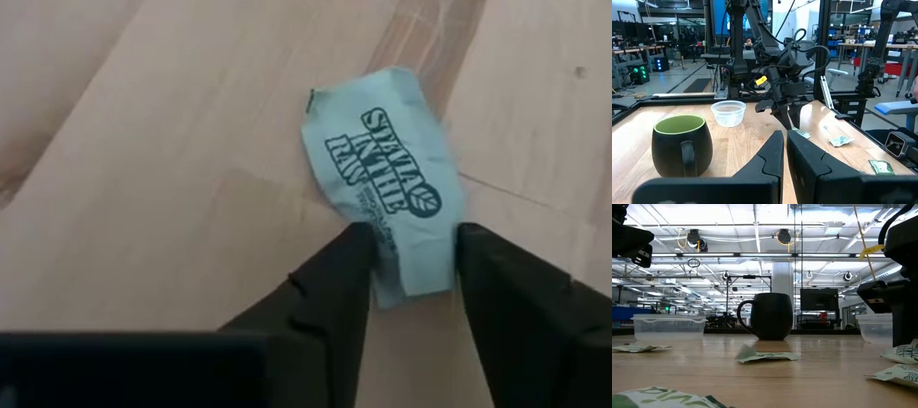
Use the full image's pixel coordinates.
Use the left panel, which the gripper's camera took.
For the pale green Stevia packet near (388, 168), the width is 32 mm.
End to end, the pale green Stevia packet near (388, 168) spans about 56 mm.
